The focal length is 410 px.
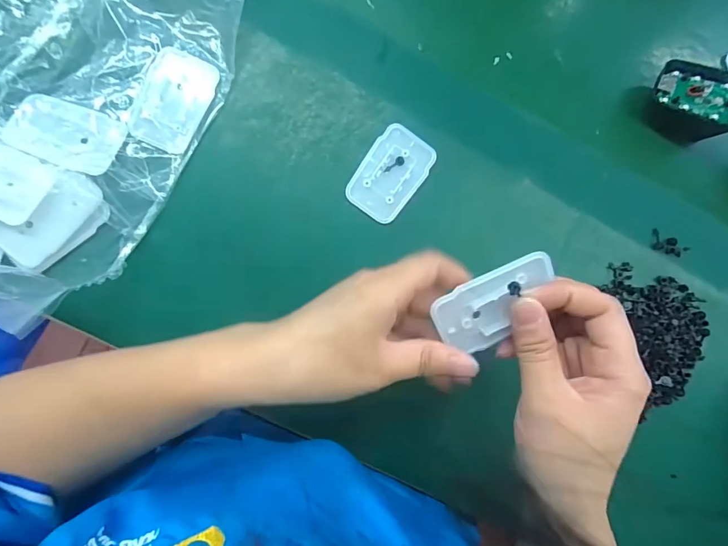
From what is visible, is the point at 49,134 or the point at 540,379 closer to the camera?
the point at 540,379

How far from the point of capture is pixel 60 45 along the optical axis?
11.32 inches

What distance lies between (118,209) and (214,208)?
0.203 feet

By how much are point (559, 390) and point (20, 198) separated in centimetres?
34.1

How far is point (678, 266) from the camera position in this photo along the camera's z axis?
0.331 m

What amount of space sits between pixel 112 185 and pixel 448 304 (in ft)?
0.768

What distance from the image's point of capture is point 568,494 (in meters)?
0.196

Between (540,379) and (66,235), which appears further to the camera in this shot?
(66,235)

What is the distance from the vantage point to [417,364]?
214mm

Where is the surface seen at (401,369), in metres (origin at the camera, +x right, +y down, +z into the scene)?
(0.019, 0.049, 0.211)

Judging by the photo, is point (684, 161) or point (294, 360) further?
point (684, 161)

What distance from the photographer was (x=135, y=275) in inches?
11.10

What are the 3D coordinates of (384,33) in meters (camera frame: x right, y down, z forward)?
(0.016, -0.183, 0.317)

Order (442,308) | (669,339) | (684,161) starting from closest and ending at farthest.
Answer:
1. (442,308)
2. (669,339)
3. (684,161)

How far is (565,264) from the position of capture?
329mm

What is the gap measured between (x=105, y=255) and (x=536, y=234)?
32.0cm

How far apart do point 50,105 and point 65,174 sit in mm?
47

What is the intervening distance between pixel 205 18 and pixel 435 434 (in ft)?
1.154

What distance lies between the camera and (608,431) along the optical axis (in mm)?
194

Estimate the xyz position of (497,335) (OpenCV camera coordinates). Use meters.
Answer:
(0.074, 0.035, 0.228)

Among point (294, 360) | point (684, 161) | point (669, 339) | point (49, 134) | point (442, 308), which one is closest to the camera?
point (294, 360)

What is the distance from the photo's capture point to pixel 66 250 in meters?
0.283

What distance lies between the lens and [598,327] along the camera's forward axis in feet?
0.678
